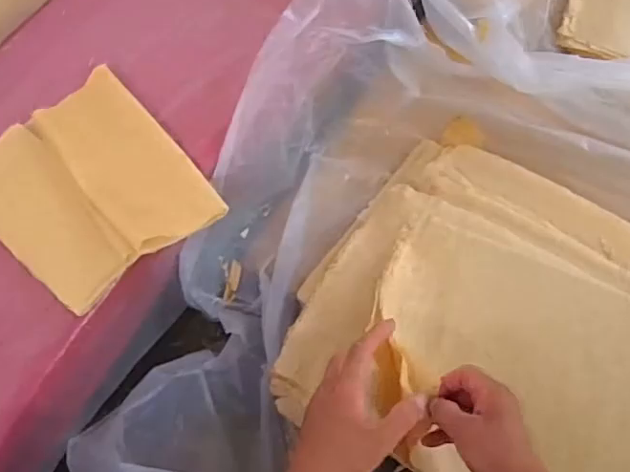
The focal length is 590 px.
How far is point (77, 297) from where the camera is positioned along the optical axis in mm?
531

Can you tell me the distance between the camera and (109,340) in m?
0.588

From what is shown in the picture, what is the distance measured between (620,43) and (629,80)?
0.161 m

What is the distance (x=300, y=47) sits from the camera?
0.649 m

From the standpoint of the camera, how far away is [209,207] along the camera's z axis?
56.9 cm

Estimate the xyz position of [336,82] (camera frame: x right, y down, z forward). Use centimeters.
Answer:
(2.5, -19.1, 71.3)

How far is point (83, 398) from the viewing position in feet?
1.914

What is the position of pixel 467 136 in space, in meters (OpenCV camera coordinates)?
(0.193, -0.128, 0.721)

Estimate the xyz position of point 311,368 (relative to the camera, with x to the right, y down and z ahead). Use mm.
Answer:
(-4, 131, 574)

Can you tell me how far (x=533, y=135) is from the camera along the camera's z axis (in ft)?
2.301

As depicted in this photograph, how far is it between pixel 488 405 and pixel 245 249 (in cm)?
35.9

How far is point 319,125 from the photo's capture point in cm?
71.6

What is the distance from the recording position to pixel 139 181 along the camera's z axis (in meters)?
0.577

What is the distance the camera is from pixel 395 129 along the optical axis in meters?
0.763
